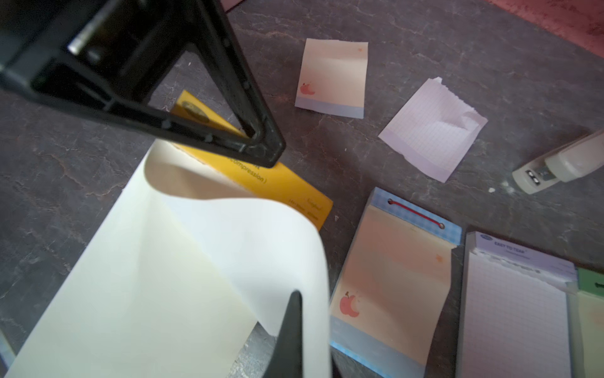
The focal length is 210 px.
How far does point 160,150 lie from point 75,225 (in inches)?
9.44

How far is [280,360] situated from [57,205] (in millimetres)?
322

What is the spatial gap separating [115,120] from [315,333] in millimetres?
90

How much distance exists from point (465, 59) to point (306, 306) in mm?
388

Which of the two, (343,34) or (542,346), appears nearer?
(542,346)

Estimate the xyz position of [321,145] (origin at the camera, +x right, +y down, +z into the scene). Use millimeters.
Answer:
(29, -46, 261)

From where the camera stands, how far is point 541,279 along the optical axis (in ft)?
0.663

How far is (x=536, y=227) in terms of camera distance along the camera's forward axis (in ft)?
0.752

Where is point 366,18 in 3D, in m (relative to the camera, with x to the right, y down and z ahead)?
(0.108, -0.242, 0.330)

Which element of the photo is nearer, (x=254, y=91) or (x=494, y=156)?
(x=254, y=91)

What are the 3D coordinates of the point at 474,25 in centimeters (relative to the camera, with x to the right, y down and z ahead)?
(27.2, -22.8, 32.4)

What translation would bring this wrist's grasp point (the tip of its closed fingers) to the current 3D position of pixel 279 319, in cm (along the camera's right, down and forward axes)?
(-1.0, 1.3, 1.2)

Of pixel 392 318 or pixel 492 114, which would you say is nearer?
pixel 392 318

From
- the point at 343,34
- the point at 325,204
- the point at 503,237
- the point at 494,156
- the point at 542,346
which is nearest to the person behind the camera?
the point at 325,204

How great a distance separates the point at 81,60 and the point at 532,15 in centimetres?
56.8

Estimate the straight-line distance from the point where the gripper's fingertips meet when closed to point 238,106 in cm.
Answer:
9.0

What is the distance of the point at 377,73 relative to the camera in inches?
11.64

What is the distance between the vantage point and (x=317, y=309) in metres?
0.076

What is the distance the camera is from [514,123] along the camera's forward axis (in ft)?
0.886

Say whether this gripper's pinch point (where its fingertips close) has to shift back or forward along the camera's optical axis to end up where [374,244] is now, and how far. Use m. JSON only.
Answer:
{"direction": "forward", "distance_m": 0.114}

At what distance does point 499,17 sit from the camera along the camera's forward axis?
329 millimetres

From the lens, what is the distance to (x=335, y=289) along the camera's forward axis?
0.668 feet

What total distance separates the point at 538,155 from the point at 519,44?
0.568 ft

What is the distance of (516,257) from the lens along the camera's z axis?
20.4cm

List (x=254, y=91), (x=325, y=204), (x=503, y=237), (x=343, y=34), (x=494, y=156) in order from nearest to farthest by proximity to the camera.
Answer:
(x=254, y=91), (x=325, y=204), (x=503, y=237), (x=494, y=156), (x=343, y=34)

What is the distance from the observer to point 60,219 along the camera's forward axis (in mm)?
233

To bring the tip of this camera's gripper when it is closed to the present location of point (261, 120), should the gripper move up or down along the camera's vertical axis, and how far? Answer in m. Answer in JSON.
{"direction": "up", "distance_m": 0.077}
